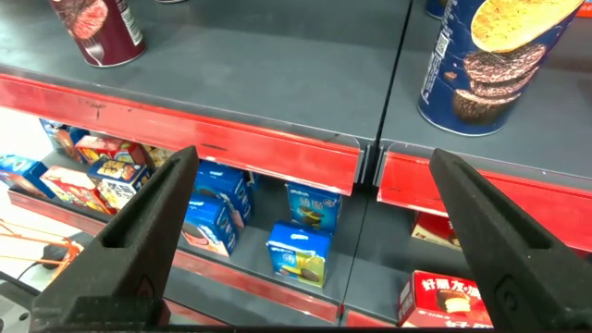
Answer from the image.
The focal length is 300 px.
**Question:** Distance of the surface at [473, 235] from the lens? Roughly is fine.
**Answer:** ~9 centimetres

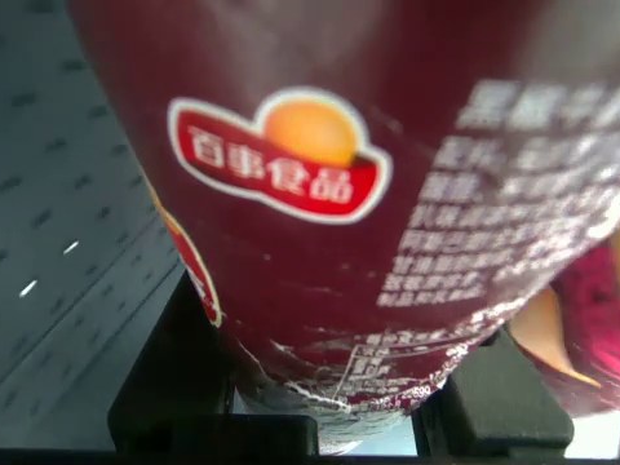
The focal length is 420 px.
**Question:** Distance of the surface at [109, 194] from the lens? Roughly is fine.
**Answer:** ~21 centimetres

